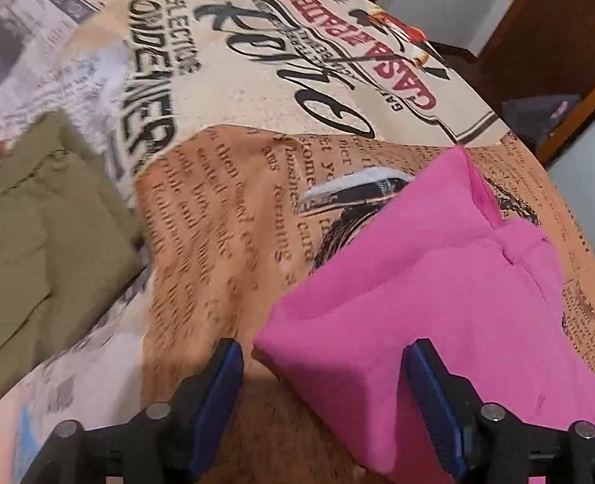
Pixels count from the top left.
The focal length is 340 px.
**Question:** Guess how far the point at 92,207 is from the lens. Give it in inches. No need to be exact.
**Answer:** 7

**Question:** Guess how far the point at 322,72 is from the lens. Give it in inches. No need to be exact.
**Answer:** 10

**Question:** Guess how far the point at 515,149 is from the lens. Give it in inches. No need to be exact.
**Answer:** 11

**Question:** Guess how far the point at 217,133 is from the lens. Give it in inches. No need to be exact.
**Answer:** 7

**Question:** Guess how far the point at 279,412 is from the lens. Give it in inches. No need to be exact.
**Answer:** 4

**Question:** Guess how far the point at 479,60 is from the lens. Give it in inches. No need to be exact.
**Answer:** 69

